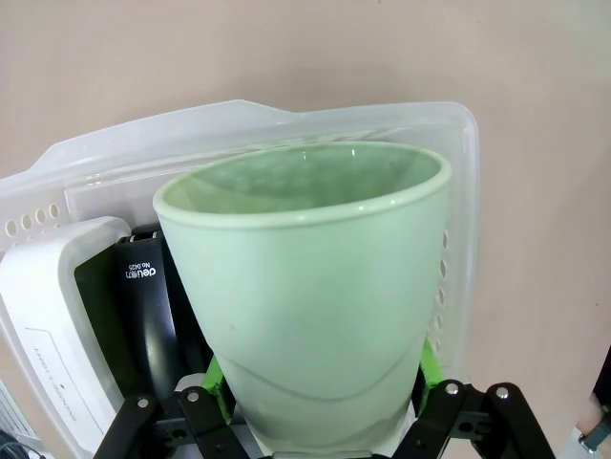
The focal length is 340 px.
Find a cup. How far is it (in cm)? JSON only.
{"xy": [306, 248], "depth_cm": 6.1}
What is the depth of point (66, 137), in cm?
16.7
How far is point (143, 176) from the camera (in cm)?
17.3
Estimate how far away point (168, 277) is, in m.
0.152
